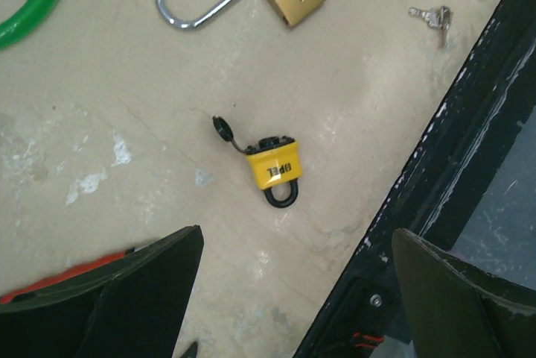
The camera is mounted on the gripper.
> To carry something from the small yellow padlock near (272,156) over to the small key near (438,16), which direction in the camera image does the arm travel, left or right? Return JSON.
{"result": "right"}
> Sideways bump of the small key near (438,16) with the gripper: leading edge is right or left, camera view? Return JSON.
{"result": "right"}
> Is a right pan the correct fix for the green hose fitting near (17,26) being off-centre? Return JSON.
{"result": "no"}
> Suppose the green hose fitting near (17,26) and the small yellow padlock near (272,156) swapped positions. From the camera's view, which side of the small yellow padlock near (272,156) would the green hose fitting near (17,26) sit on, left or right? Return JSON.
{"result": "right"}
